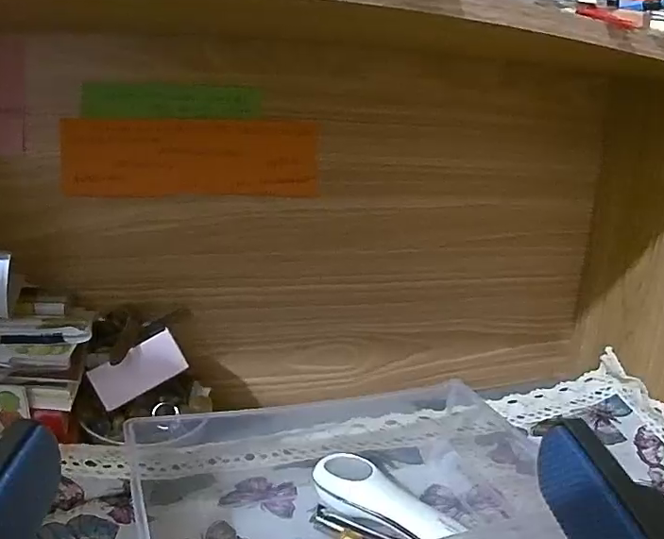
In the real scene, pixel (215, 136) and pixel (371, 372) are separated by 27cm, point to point.
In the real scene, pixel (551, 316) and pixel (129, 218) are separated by 45cm, point to point.
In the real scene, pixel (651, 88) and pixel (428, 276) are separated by 29cm, point to point.
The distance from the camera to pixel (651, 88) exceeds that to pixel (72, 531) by 16cm.
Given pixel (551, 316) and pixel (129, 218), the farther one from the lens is pixel (551, 316).
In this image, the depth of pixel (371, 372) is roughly 56cm.
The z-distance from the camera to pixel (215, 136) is 45cm.
